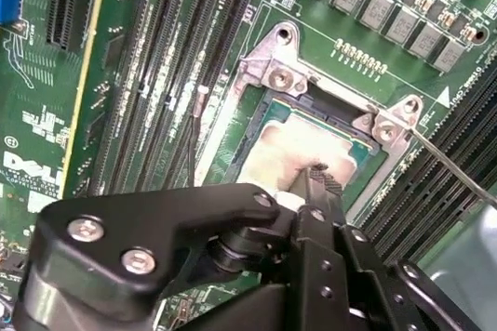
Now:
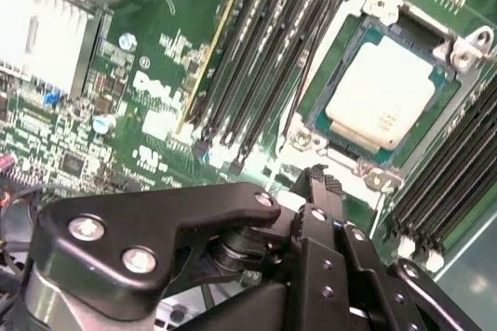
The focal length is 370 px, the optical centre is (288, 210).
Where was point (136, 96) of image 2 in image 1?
[11, 176]
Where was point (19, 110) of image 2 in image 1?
out of view
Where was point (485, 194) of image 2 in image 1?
[422, 258]
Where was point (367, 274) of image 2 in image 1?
on the gripper
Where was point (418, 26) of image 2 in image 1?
[332, 97]
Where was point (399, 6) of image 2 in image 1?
[307, 78]
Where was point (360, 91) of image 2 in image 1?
[271, 168]
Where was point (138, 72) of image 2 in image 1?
[6, 153]
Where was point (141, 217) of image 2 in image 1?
on the gripper
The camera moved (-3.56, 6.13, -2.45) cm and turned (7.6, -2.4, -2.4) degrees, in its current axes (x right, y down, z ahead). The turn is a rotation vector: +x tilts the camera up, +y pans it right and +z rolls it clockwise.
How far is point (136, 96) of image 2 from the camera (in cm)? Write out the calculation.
In image 1: (11, 176)
Lens distortion: too large to triangulate
Depth ≈ 19.0 cm
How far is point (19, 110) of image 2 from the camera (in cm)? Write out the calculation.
In image 1: out of view, so can't triangulate
Depth ≈ 19.6 cm
